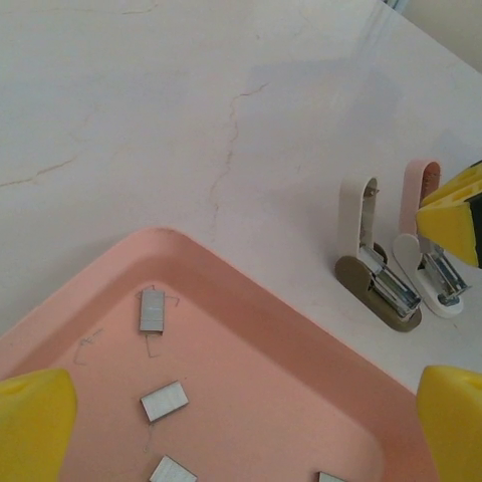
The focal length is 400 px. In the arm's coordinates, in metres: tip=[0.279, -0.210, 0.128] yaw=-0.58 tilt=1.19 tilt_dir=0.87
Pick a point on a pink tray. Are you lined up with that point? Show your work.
Pink tray: at (259, 299)
Spot straight below the gripper: (179, 477)
Error right in the image ~ 0.029 m
Error up in the image ~ 0.076 m
Image right, in the arm's axes = (cos(yaw), sin(yaw)) = (cos(-0.58), sin(-0.58)) = (0.836, -0.548)
Image up, in the arm's axes = (-sin(yaw), cos(yaw)) = (0.548, 0.836)
Move = error right * image right + error up * image up = 0.029 * (0.836, -0.548) + 0.076 * (0.548, 0.836) = (0.066, 0.048) m
Goal = tip + move = (0.279, -0.210) + (0.066, 0.048) = (0.345, -0.162) m
Length of the move = sqrt(0.066**2 + 0.048**2) = 0.082 m
Lined up (within 0.02 m)? 0.082 >= 0.02, so no
